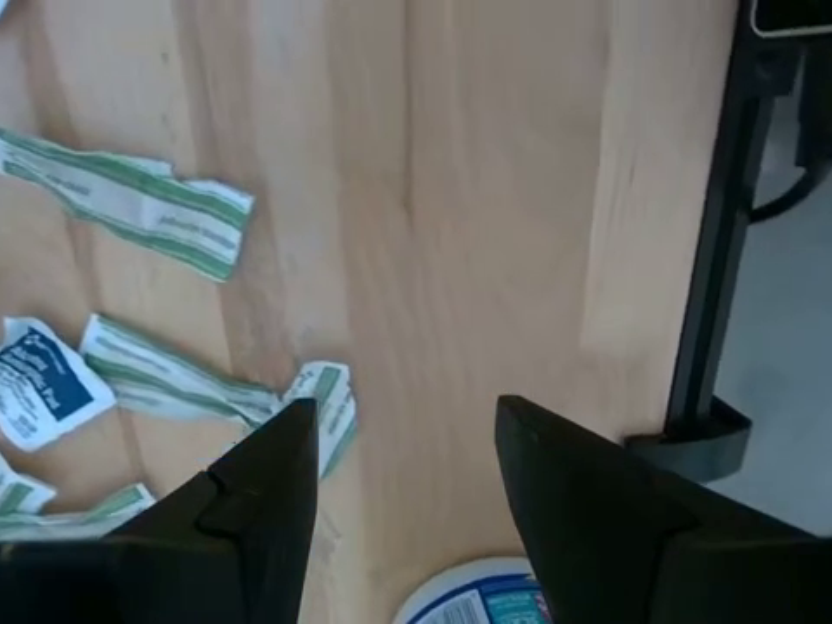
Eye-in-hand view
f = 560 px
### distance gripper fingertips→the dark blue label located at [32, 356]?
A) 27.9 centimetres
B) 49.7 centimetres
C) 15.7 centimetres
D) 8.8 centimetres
C

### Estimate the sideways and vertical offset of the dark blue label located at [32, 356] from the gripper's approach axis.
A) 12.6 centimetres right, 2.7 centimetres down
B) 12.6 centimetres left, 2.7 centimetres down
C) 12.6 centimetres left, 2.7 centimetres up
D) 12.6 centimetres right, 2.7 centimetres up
B

